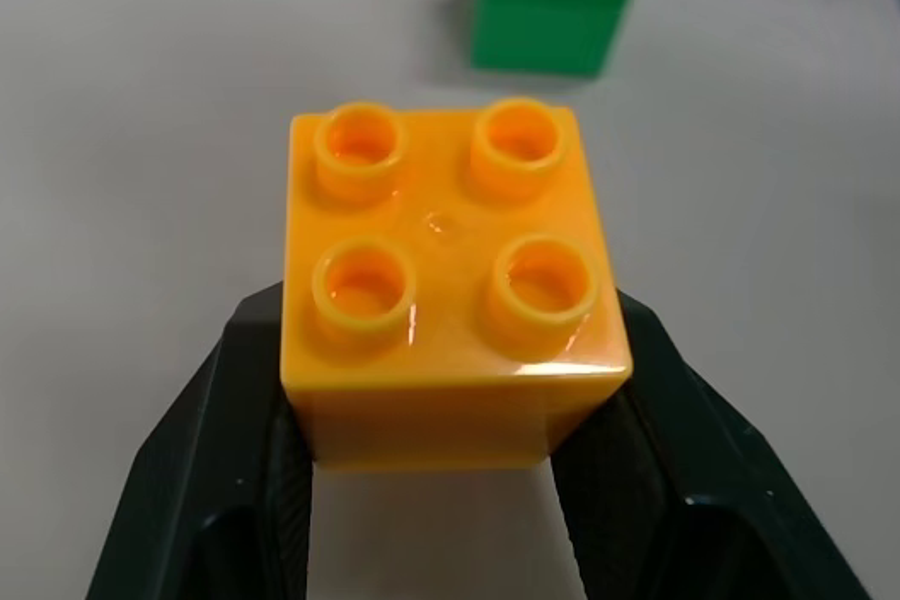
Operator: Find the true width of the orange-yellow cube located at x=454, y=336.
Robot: ~34 mm
